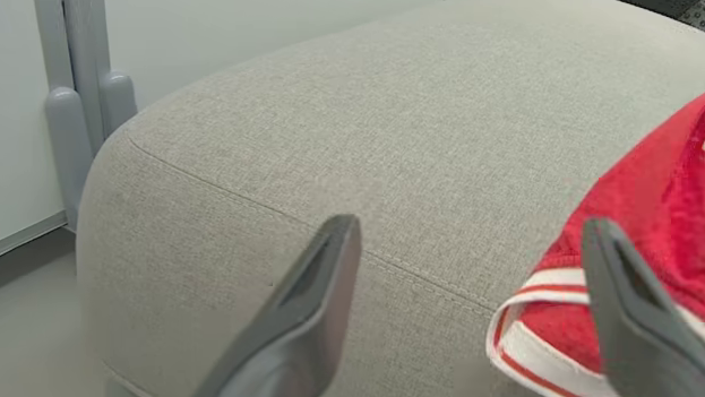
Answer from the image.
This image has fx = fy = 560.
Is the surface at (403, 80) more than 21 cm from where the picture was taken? Yes.
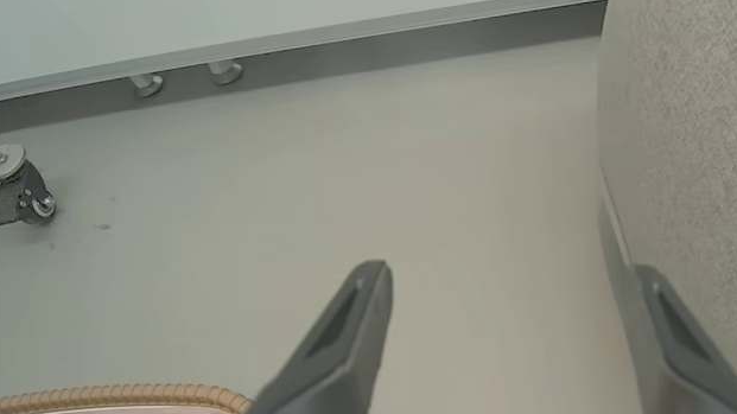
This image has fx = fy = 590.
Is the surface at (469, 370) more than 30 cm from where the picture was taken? Yes.
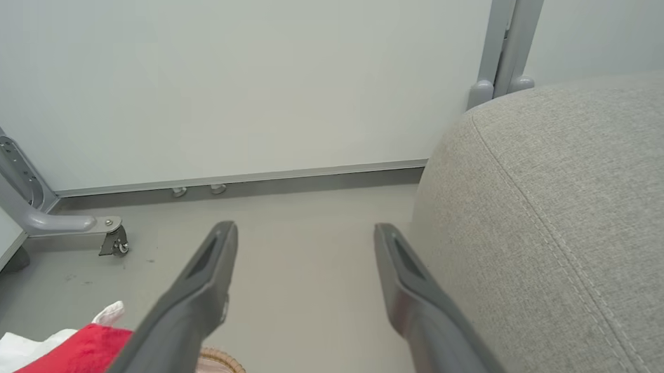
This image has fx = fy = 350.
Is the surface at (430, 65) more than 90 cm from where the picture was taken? No.
